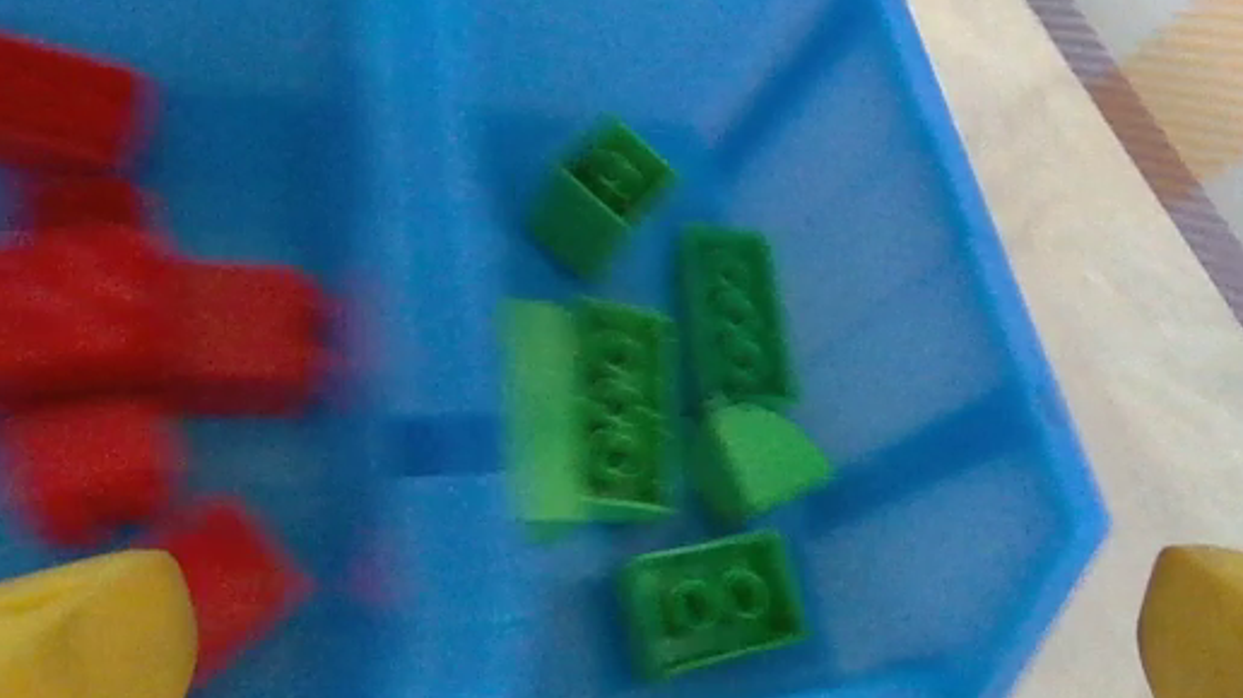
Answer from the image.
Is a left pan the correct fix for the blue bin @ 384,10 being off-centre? yes
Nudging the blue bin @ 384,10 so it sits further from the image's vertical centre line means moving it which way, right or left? left
